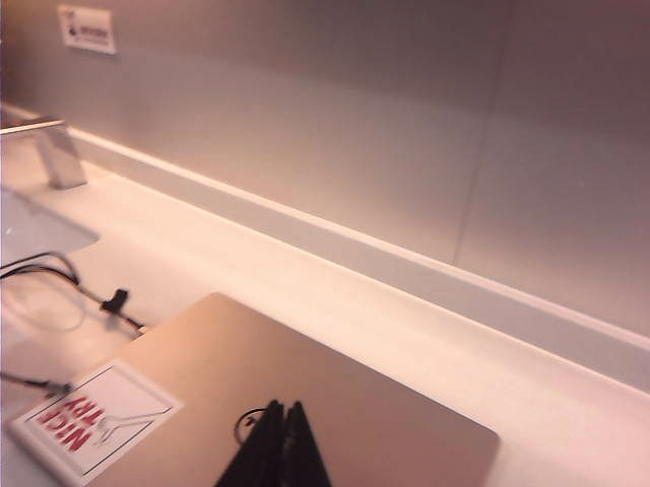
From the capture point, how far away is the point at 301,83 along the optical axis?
562 mm

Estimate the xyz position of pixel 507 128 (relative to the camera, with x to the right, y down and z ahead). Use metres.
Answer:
(0.173, -0.111, 0.454)

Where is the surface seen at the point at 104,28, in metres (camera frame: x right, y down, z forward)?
(-0.351, -0.330, 0.717)

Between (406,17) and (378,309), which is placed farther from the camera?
(378,309)

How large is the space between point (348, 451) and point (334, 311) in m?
0.201

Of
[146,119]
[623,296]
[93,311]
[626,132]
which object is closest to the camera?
[626,132]

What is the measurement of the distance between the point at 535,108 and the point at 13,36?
93.5 centimetres

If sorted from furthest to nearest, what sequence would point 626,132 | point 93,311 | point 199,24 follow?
point 199,24, point 93,311, point 626,132

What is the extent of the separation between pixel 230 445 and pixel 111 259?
0.348 meters

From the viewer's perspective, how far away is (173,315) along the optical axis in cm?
51.0

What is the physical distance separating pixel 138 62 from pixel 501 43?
533mm

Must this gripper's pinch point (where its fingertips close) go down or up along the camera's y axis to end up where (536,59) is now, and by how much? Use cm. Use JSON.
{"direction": "up", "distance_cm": 20.1}

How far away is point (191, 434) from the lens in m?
0.355

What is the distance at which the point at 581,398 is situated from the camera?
453 millimetres

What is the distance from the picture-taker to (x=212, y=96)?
2.132ft

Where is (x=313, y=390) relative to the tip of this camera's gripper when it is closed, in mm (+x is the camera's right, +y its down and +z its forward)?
(-6, 93, 310)

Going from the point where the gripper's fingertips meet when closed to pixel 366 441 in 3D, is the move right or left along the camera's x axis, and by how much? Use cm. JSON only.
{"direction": "right", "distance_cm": 3.7}

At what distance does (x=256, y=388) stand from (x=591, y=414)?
314 millimetres

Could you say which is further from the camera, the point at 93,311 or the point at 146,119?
the point at 146,119

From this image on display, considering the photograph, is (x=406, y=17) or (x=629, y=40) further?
(x=406, y=17)

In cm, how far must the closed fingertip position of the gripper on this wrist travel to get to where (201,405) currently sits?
31.6

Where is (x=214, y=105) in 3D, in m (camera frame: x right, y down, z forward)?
(-0.164, -0.194, 0.654)

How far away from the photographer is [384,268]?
0.587 metres

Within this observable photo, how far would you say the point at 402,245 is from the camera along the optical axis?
1.886 feet

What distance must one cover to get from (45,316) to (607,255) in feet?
1.893

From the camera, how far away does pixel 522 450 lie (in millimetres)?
395

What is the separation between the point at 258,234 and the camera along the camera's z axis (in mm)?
686
